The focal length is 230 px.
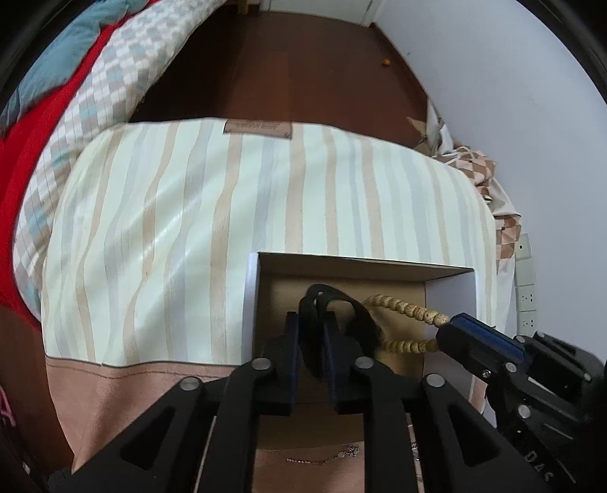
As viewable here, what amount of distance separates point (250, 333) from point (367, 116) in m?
1.039

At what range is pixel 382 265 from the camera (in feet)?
0.496

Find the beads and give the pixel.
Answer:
[410, 307]

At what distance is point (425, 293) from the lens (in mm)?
212

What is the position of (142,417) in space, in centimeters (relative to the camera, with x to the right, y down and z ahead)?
(-4.9, 4.8, 4.5)

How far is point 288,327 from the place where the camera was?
10.7cm

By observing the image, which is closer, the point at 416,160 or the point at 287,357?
the point at 287,357

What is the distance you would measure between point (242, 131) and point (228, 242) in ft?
0.406

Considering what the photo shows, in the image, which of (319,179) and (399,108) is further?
(399,108)

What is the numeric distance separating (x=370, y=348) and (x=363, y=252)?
0.088 m

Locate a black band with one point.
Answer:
[326,300]

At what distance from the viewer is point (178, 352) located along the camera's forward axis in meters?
0.161

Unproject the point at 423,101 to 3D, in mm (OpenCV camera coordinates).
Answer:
(648, -854, 942)

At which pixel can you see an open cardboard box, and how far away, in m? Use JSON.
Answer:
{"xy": [364, 266], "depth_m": 0.153}

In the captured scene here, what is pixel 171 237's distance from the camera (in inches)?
6.91

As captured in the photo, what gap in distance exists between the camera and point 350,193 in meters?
0.225

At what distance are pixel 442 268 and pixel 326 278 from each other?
0.097 metres

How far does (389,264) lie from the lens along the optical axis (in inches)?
5.79

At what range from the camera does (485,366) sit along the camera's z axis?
76 mm

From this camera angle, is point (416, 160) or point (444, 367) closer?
point (444, 367)
